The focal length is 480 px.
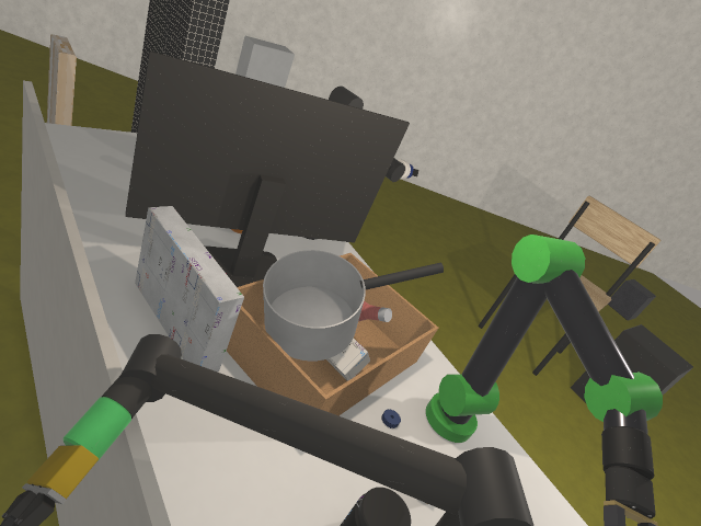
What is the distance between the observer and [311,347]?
923 millimetres

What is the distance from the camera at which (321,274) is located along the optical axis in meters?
1.06

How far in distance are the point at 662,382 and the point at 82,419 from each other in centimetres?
248.8

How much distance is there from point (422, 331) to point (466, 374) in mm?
190

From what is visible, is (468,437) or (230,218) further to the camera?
(230,218)

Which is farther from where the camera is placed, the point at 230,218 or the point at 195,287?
the point at 230,218

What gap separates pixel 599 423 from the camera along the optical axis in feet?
8.13

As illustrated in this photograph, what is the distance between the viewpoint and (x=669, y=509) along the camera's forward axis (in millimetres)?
2166

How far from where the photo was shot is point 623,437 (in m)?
0.78

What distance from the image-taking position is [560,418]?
7.846ft

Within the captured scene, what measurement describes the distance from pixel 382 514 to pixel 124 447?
0.38 metres

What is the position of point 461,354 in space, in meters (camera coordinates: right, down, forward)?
(0.577, 0.475, 2.505)

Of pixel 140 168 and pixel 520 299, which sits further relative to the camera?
pixel 140 168

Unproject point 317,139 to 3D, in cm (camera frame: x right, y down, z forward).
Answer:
(-7.3, -26.9, 105.2)

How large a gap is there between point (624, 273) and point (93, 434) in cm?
265.8

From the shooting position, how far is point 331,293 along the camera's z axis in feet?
3.55

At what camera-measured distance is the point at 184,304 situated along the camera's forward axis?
89.9 cm
